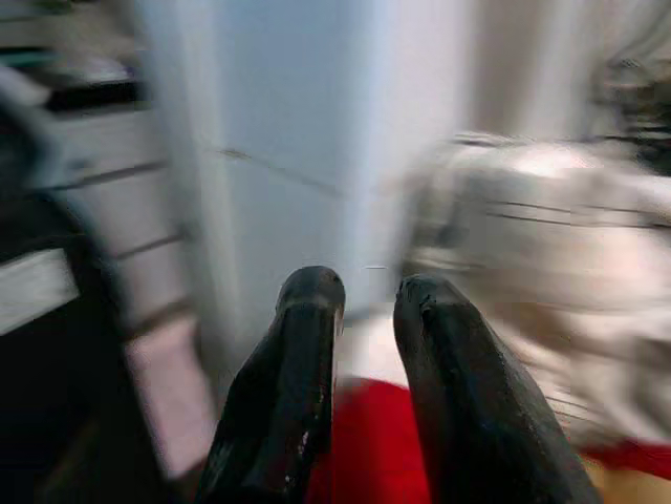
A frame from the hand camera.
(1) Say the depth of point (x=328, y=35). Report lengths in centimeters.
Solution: 22.1
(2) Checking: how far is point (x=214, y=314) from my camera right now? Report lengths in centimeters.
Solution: 42.5
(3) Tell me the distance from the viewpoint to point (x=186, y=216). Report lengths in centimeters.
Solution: 37.3
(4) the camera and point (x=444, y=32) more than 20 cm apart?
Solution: Yes
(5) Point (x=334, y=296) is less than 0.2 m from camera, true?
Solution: Yes
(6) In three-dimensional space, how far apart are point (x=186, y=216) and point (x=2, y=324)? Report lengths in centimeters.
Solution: 15.7
